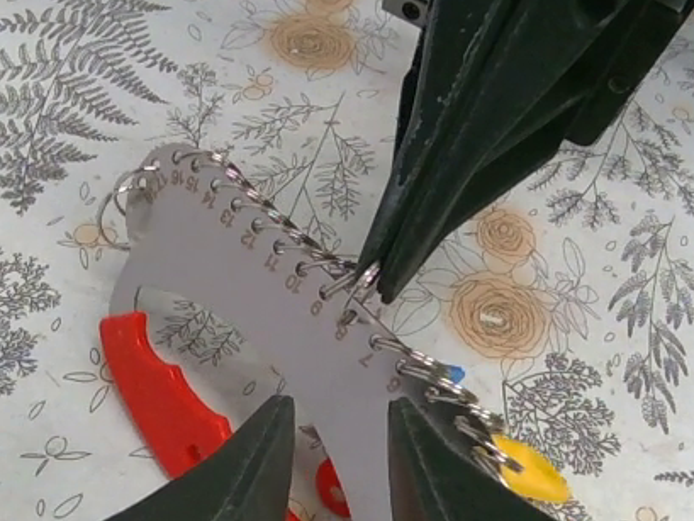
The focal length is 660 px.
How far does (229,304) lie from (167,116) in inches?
5.28

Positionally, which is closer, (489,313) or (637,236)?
(489,313)

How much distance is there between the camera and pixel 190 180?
0.668 ft

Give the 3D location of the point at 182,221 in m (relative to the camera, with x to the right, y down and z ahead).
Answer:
(-0.051, -0.012, 0.206)

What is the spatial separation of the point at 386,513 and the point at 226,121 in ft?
0.634

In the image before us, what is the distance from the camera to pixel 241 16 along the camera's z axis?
1.132 feet

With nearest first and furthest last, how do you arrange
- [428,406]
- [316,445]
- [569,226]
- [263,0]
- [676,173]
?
[428,406], [316,445], [569,226], [676,173], [263,0]

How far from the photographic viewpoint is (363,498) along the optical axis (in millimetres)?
178

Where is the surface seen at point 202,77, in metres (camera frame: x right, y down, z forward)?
(-0.067, -0.084, 0.316)

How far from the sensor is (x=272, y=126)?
304 mm

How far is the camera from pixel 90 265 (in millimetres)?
251

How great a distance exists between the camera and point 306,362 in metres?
0.186

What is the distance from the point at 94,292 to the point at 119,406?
47mm

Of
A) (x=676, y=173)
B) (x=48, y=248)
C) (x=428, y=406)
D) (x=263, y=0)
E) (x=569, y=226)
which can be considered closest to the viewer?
(x=428, y=406)

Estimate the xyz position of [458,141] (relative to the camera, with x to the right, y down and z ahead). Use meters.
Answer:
(0.025, -0.027, 0.153)

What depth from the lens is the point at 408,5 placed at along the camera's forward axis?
209mm

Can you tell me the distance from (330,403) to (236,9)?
0.789 ft

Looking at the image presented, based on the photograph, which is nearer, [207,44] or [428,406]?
[428,406]

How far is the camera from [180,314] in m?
0.243

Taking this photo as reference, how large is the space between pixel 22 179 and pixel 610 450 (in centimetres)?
25.0

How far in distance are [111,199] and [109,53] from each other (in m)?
0.088

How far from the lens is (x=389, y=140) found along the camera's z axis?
30.8 centimetres

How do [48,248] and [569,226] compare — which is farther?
[569,226]
